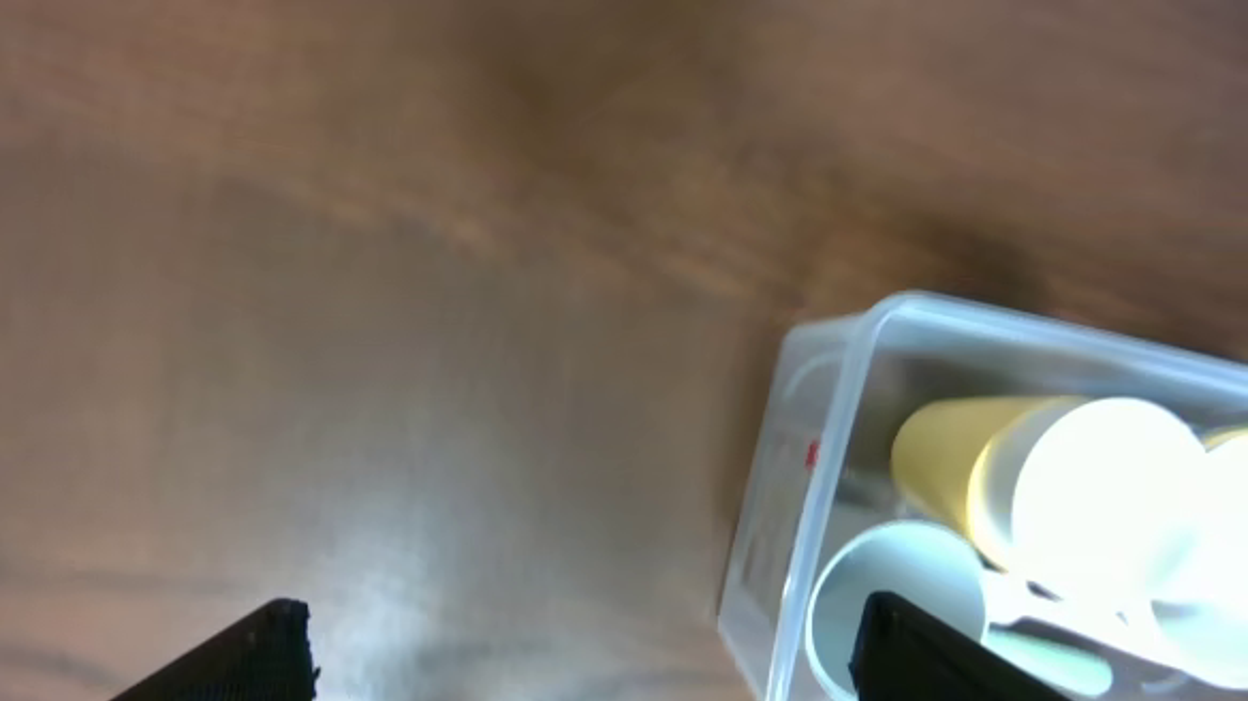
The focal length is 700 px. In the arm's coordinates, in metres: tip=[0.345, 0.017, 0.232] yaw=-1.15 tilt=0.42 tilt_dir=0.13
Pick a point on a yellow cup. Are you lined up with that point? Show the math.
Yellow cup: pixel (964, 439)
Where the gripper would land: (502, 427)
Error right in the picture ≈ 0.189 m
Error up in the picture ≈ 0.002 m
Picture right, in the arm's axes = (cos(yaw), sin(yaw)) = (cos(-1.15), sin(-1.15)) = (0.408, -0.913)
Picture up, in the arm's axes = (-sin(yaw), cos(yaw)) = (0.913, 0.408)
Move = error right × picture right + error up × picture up = 0.189 × (0.408, -0.913) + 0.002 × (0.913, 0.408) = (0.079, -0.172) m
Goal = tip + move = (0.345, 0.017) + (0.079, -0.172) = (0.424, -0.155) m
Distance to move = √(0.079² + (-0.172)²) = 0.189 m
Lined up (within 0.02 m)? 0.189 ≥ 0.02, so no
